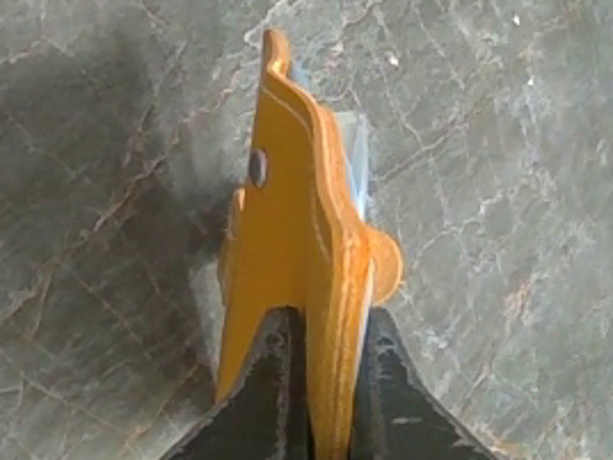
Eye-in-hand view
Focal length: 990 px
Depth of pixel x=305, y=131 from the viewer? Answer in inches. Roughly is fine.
~5 in.
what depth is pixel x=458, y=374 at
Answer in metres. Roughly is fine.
~0.34 m.
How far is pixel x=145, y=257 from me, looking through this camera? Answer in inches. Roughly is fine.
~10 in.
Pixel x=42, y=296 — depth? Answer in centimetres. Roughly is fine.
~23 cm.
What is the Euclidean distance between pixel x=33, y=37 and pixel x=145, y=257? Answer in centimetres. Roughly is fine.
~6 cm.
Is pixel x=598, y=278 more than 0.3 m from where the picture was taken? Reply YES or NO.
YES.
